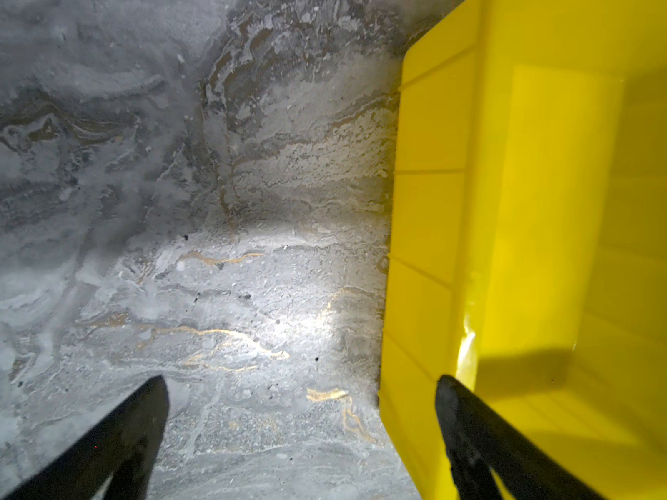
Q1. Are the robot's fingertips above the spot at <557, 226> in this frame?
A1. Nope.

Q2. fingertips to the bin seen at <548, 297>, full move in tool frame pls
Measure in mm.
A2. The TCP reaches the bin seen at <548, 297> after a tool-frame translation of 181 millimeters to the right, 42 millimeters down and 101 millimeters forward.

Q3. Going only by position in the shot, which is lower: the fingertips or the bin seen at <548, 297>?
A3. The fingertips are lower in the shot.

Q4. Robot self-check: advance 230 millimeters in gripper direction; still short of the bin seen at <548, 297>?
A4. nope

